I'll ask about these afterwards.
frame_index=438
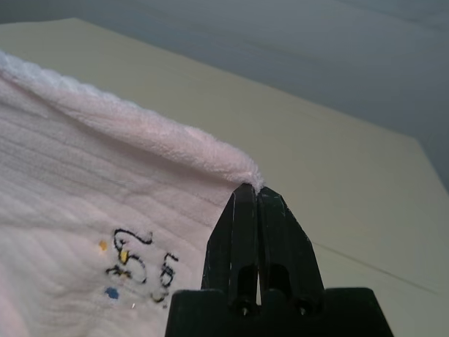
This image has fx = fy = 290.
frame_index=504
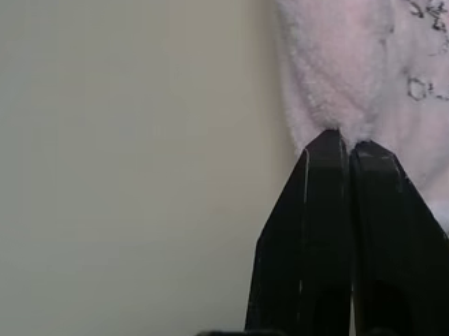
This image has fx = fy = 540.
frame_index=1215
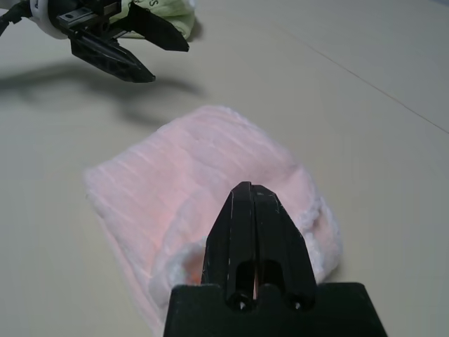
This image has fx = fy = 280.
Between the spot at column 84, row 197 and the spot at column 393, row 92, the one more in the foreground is the spot at column 84, row 197.
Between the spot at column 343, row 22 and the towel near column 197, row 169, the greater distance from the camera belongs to the spot at column 343, row 22.
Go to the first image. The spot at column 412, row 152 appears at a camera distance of 82.6 centimeters.
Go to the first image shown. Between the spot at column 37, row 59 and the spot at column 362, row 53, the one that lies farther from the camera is the spot at column 362, row 53.
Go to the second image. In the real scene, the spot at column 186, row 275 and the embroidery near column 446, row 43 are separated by 11.5 centimeters, point to point.
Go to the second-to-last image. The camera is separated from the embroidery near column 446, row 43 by 17.5 centimeters.
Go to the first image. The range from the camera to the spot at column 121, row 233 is 21.0 centimeters.
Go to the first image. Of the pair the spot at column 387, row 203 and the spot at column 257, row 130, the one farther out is the spot at column 257, row 130.
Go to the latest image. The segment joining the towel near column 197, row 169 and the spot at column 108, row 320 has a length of 10.5 centimeters.
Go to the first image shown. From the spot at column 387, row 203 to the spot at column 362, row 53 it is 57.6 centimeters.
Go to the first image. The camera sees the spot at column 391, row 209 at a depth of 52.3 centimeters.
